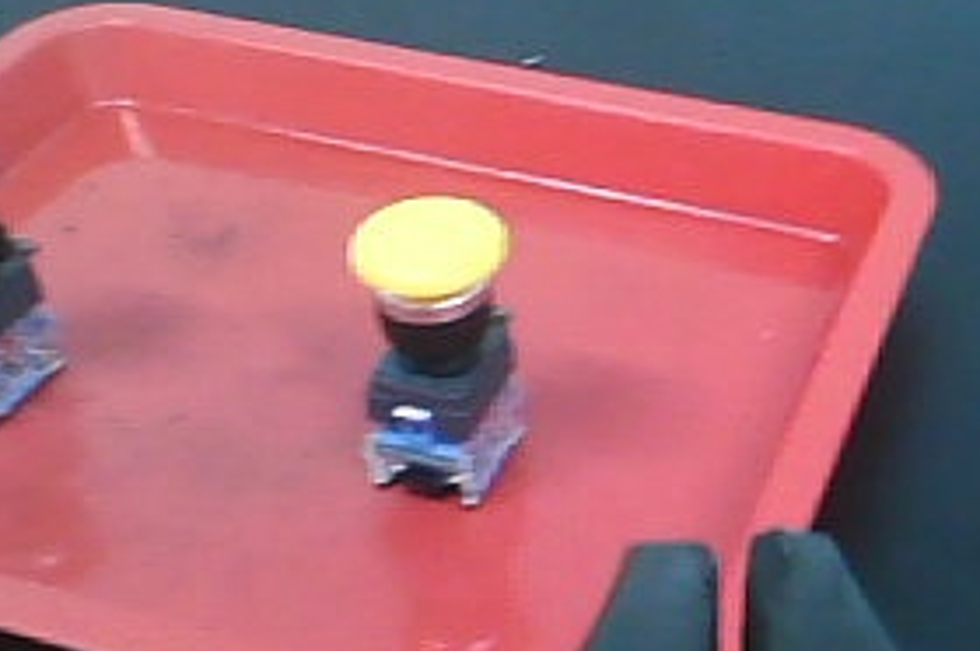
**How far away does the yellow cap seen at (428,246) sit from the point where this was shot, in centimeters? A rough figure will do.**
Roughly 43 cm from the viewpoint.

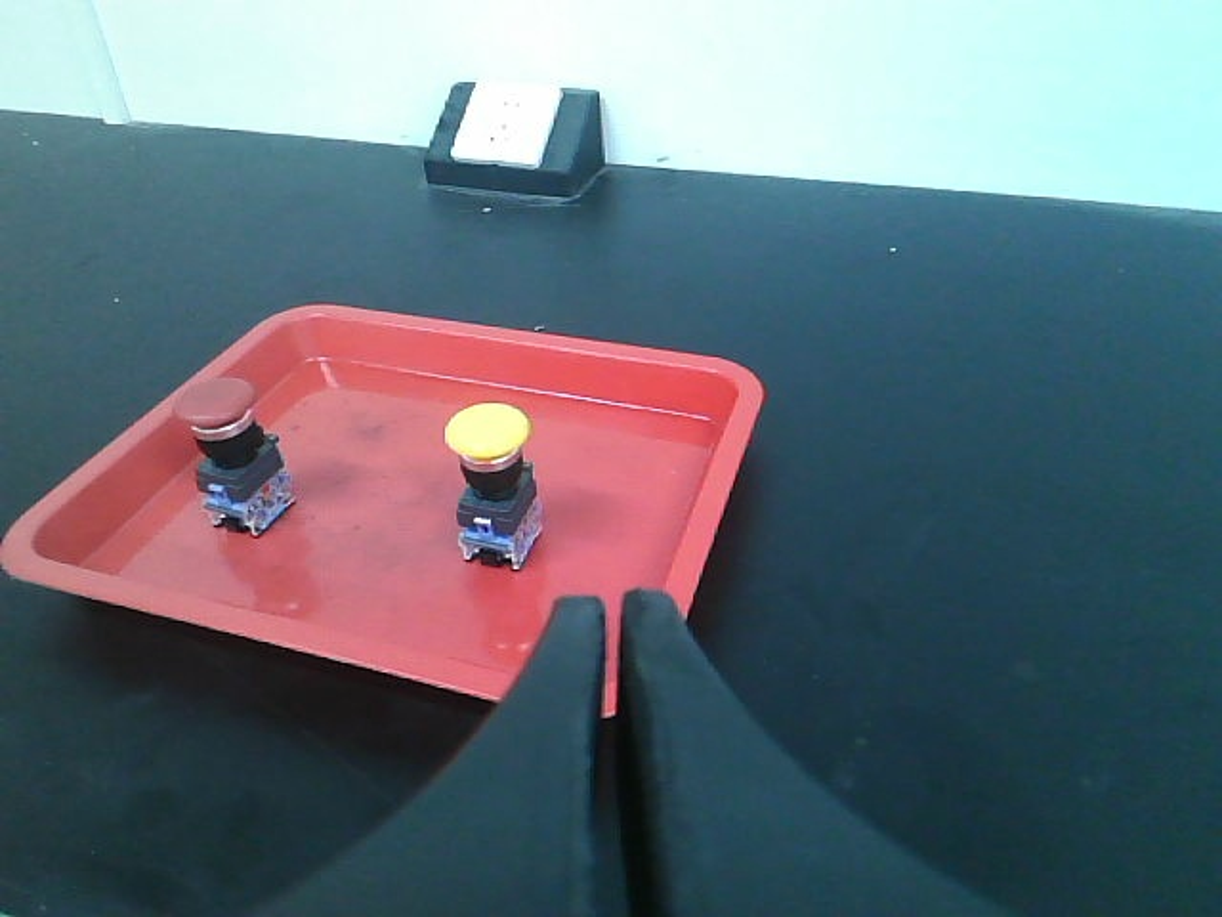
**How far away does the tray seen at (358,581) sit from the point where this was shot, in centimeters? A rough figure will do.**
Roughly 46 cm from the viewpoint.

